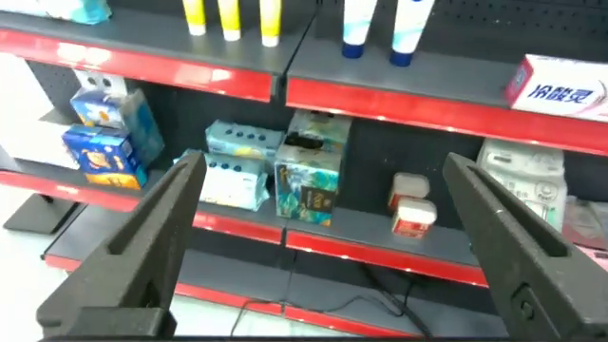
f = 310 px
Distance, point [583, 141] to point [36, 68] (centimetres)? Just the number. 127.2
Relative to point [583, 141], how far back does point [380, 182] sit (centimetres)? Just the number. 44.7
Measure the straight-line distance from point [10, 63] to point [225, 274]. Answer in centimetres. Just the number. 88.1
